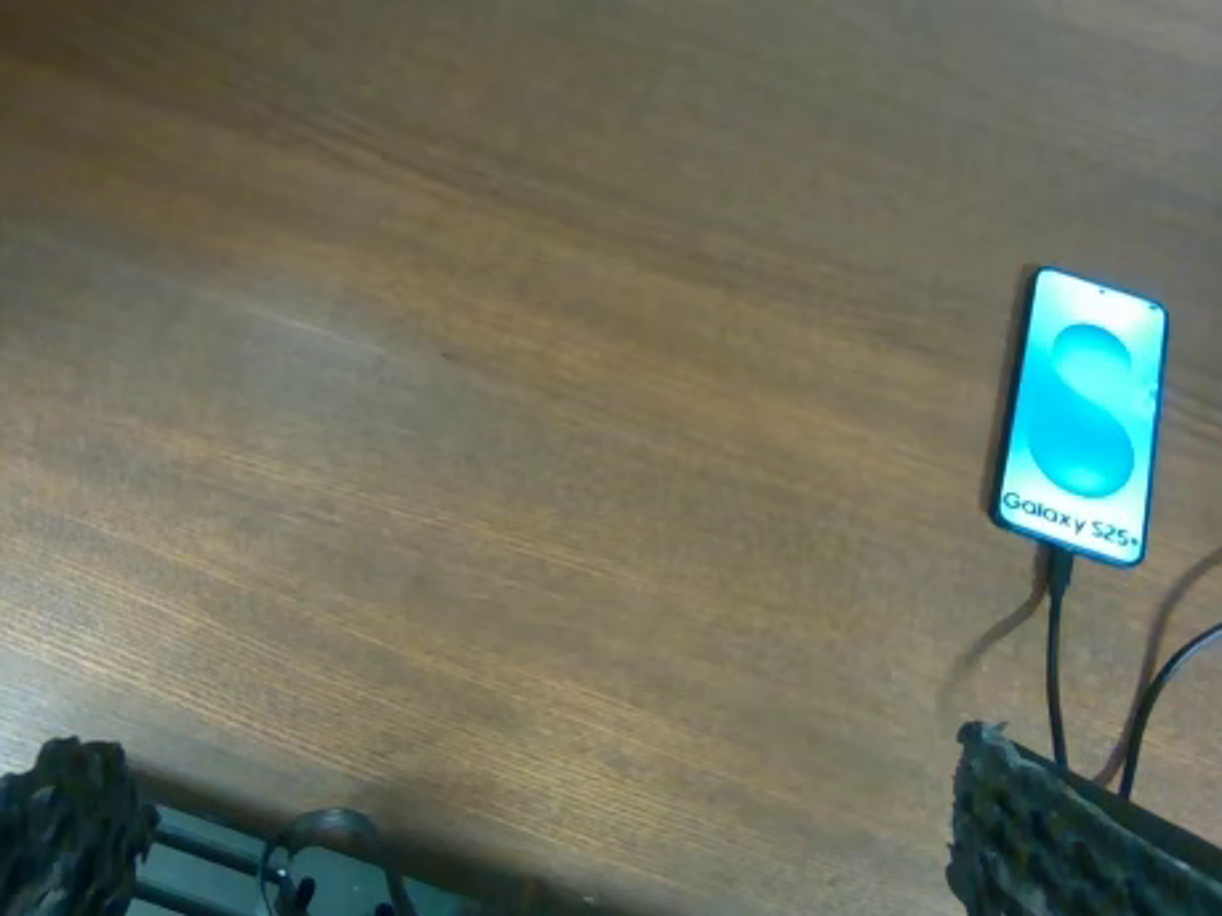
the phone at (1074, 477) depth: 43 centimeters
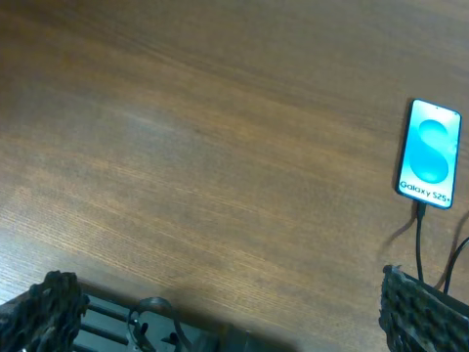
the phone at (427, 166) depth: 43 centimeters
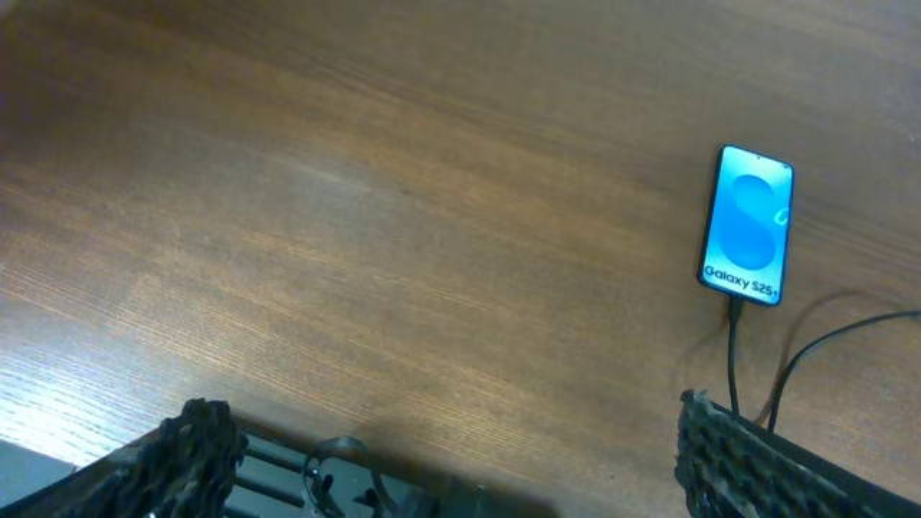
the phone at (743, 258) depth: 43 centimeters
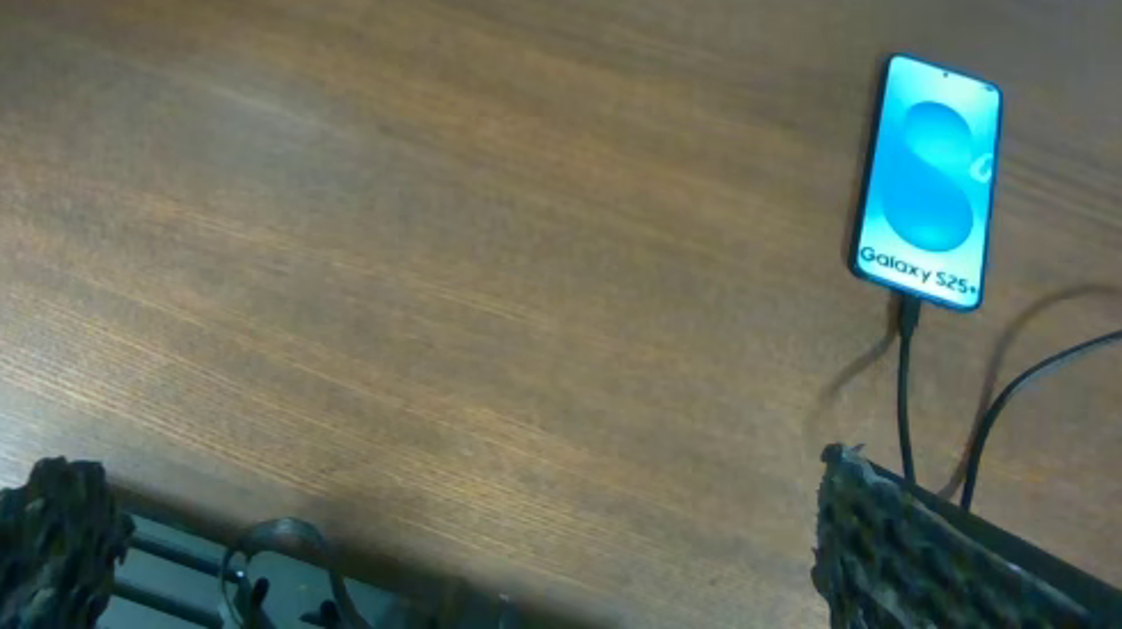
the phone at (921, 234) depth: 43 centimeters
